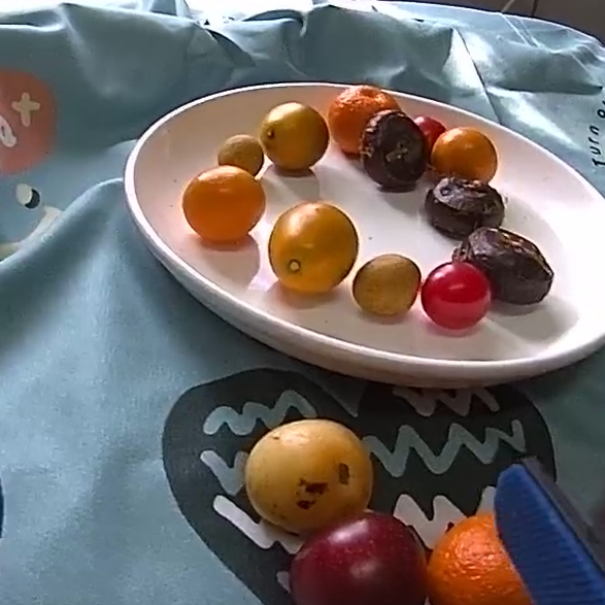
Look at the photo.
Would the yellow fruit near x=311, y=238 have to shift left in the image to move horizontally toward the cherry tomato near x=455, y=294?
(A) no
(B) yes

(A) no

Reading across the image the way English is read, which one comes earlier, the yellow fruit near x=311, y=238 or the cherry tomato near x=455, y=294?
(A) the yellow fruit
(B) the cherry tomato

(A) the yellow fruit

